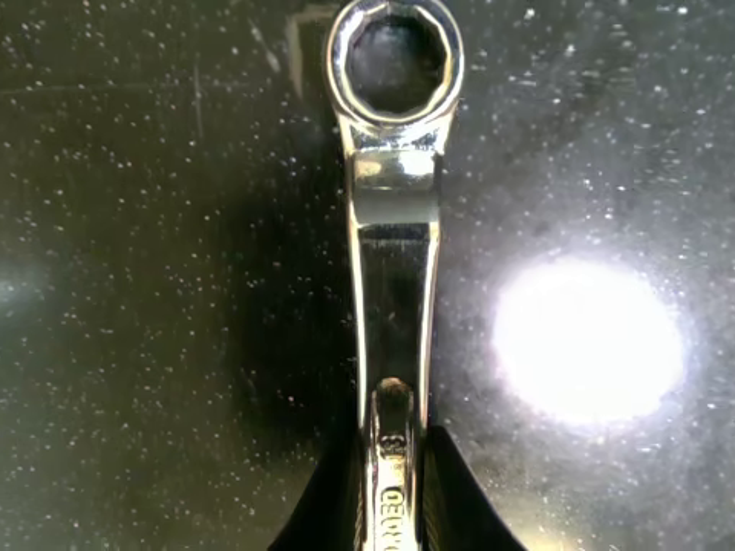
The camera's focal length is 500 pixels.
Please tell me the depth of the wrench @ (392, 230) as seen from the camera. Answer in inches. 3.4 inches
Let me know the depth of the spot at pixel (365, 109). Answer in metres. 0.083 metres
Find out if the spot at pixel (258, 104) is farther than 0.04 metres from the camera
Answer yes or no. yes
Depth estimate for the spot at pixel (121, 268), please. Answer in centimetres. 9.5 centimetres
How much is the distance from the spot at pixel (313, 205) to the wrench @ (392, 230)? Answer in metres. 0.017 metres
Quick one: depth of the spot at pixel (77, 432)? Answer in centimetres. 9.8 centimetres
